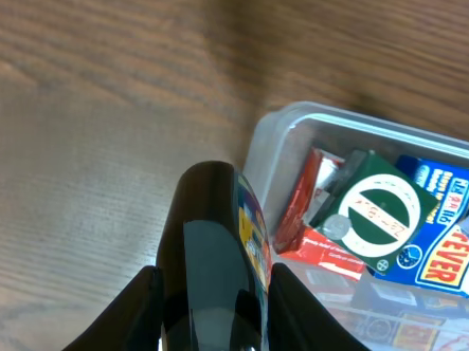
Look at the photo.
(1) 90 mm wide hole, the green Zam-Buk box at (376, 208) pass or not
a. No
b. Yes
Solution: b
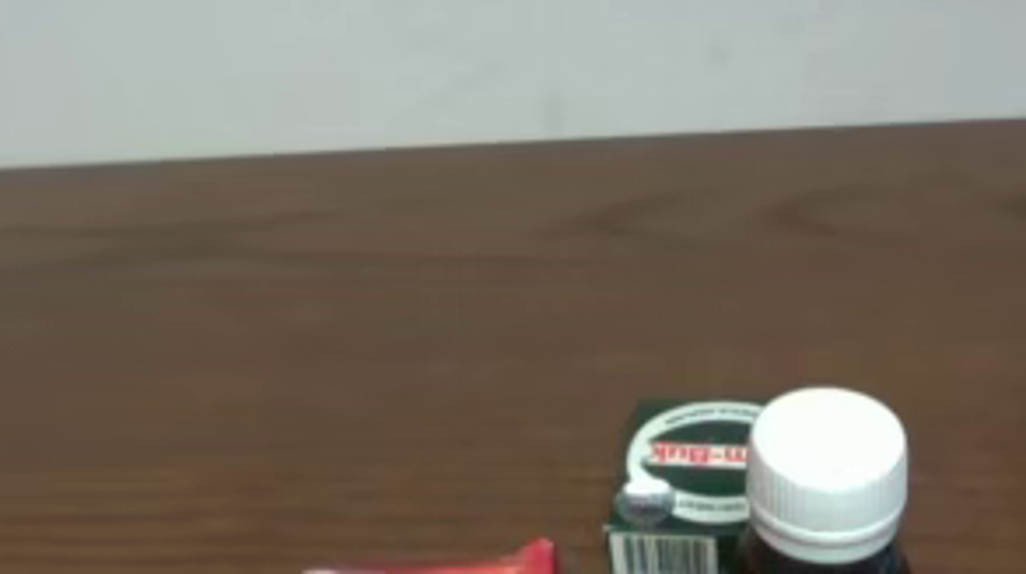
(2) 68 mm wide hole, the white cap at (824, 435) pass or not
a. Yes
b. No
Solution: a
